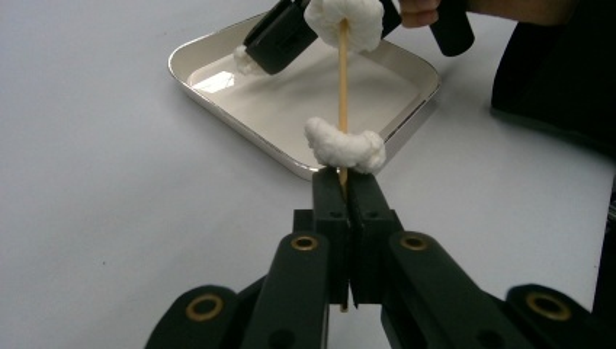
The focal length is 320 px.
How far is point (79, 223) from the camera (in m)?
0.15
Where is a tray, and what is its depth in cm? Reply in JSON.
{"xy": [266, 105], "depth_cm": 21.2}
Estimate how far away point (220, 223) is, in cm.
15.6
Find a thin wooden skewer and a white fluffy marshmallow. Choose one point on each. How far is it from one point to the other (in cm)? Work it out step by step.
Thin wooden skewer: pixel (343, 34), depth ≈ 9.3 cm
White fluffy marshmallow: pixel (347, 150), depth ≈ 7.9 cm
Offset in the image plane ≈ 3.5 cm
Depth offset = 9.3 - 7.9 = 1.4 cm
Distance = √(offset in the image plane² + depth offset²) = √(3.5² + 1.4²) = 3.8 cm
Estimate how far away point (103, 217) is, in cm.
15.0
